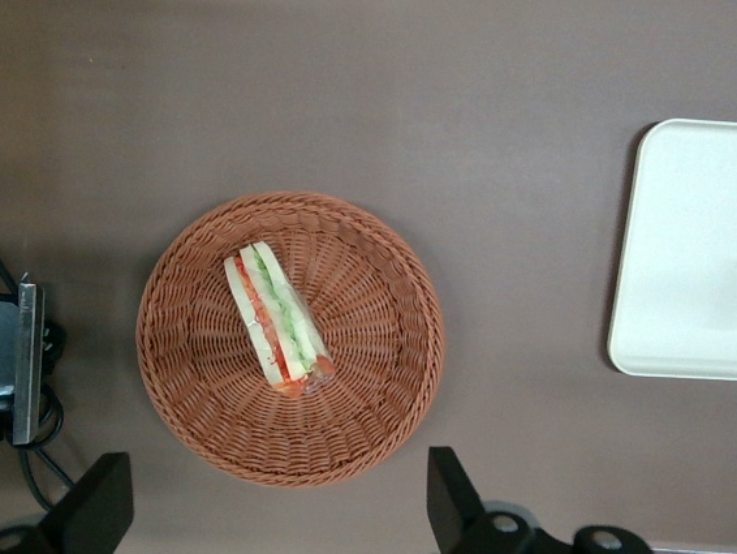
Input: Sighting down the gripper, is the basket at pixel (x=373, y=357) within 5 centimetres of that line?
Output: no
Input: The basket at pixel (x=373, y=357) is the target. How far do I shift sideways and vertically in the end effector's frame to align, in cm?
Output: right 3.8 centimetres, down 8.3 centimetres
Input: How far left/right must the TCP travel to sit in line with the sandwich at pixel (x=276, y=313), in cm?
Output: left 5.0 centimetres
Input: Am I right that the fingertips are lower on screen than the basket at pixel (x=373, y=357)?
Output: yes
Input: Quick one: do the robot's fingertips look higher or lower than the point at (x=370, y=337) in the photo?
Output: lower
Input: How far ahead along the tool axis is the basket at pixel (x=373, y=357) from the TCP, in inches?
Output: 14.1 inches
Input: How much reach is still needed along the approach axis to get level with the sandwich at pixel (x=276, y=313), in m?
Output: 0.274 metres
